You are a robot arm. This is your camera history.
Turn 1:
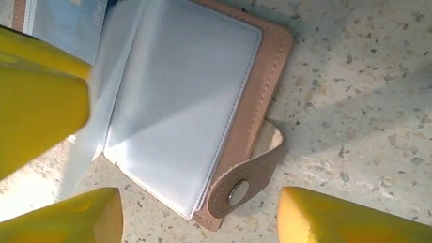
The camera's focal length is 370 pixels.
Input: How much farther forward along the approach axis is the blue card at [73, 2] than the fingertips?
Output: 4.3 in
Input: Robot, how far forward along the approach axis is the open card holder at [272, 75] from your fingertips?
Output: 2.7 in
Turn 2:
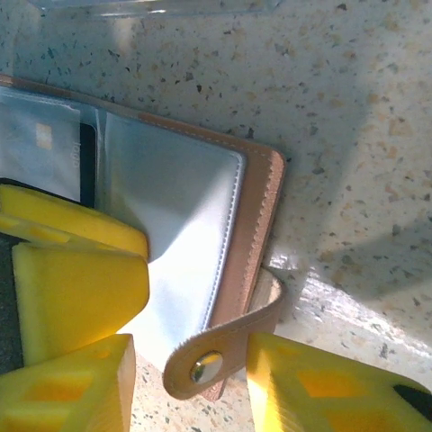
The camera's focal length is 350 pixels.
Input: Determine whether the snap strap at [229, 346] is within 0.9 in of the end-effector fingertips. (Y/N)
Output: Y
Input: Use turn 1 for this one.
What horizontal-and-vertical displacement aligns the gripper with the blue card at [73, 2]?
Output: 2.4 in to the left, 0.8 in up
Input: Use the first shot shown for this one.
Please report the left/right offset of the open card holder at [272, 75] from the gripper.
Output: 1.2 in to the right
